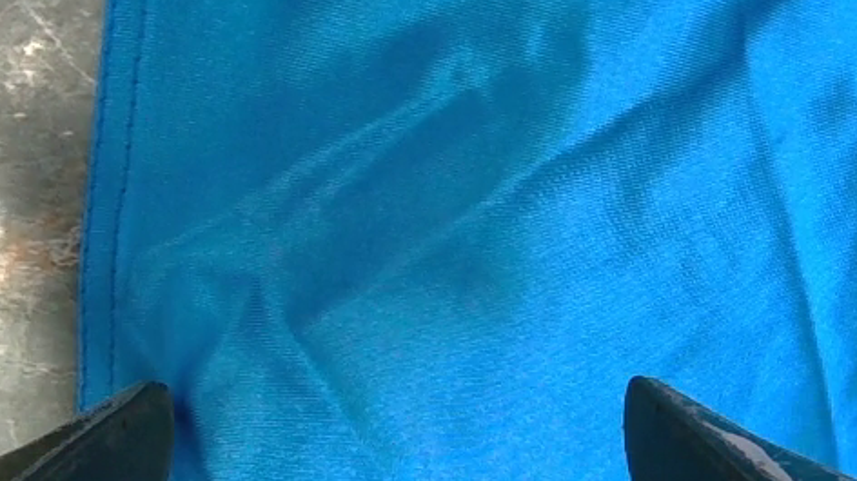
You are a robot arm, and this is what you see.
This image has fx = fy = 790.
Determine the axial distance between the fingertips and the bright blue wrinkly cloth napkin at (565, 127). Answer in centimeters. Reply in plain English. Answer: Roughly 4.5 cm ahead of the tips.
How far across, left or right, is the bright blue wrinkly cloth napkin from the jaws (centimeters)? Reply in plain English. Answer: Just about 3.4 cm to the right.
